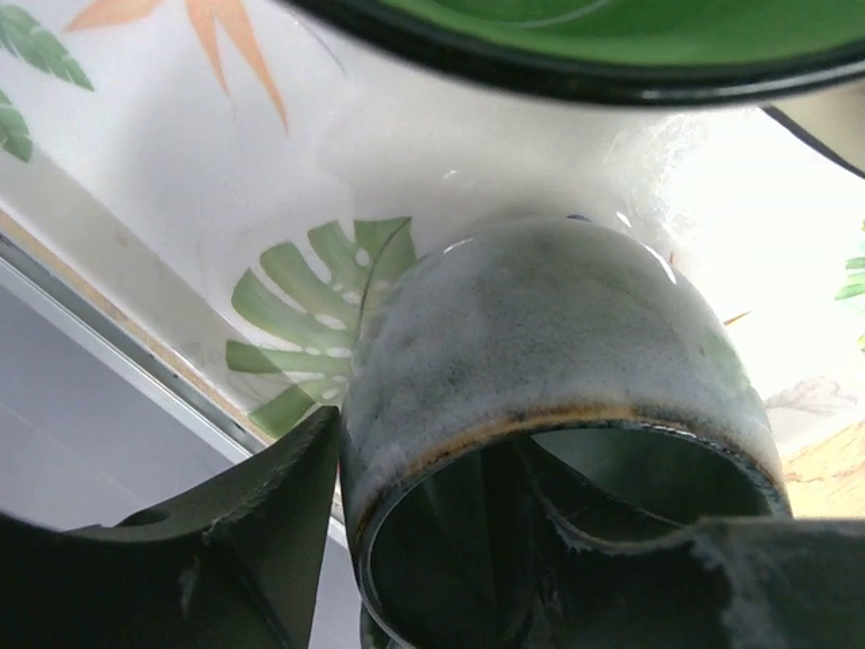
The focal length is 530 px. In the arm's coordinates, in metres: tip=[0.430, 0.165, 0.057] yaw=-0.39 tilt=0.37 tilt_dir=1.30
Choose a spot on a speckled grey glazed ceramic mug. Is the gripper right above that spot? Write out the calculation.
Speckled grey glazed ceramic mug: at (554, 402)
Going straight down, the gripper lands at: (410, 417)
Offset right in the picture: about 0.029 m
Offset up in the picture: about 0.037 m
Picture right, in the arm's axes = (cos(yaw), sin(yaw)) = (cos(-0.39), sin(-0.39)) = (0.925, -0.380)
Picture up, in the arm's axes = (-sin(yaw), cos(yaw)) = (0.380, 0.925)
Move = offset right * picture right + offset up * picture up = 0.029 * (0.925, -0.380) + 0.037 * (0.380, 0.925) = (0.041, 0.023) m
Target = tip + move = (0.430, 0.165) + (0.041, 0.023) = (0.471, 0.188) m
Length of the move = sqrt(0.041^2 + 0.023^2) = 0.047 m
Lined up (within 0.02 m)? 0.047 >= 0.02, so no
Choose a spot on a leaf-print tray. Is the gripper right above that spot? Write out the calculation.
Leaf-print tray: at (214, 161)
Going straight down, the gripper lands at: (410, 417)
Offset right in the picture: about -0.057 m
Offset up in the picture: about 0.064 m
Picture right, in the arm's axes = (cos(yaw), sin(yaw)) = (cos(-0.39), sin(-0.39)) = (0.925, -0.380)
Picture up, in the arm's axes = (-sin(yaw), cos(yaw)) = (0.380, 0.925)
Move = offset right * picture right + offset up * picture up = -0.057 * (0.925, -0.380) + 0.064 * (0.380, 0.925) = (-0.028, 0.081) m
Target = tip + move = (0.430, 0.165) + (-0.028, 0.081) = (0.402, 0.246) m
Length of the move = sqrt((-0.028)^2 + 0.081^2) = 0.086 m
Lined up (within 0.02 m)? 0.086 >= 0.02, so no
